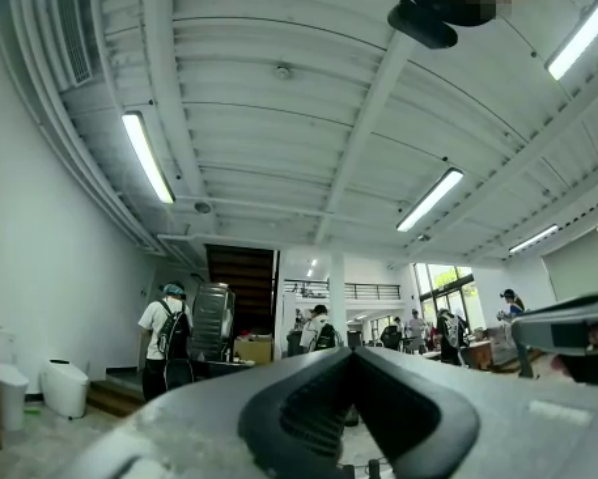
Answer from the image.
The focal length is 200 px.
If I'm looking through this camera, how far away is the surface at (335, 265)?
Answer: About 3.16 m.
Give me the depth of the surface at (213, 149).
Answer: About 1.97 m.
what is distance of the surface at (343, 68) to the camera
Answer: About 1.19 m.
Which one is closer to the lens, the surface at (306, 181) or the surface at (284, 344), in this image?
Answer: The surface at (306, 181).
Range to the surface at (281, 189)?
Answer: About 2.43 m.
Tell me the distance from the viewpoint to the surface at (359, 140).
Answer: About 1.54 m.
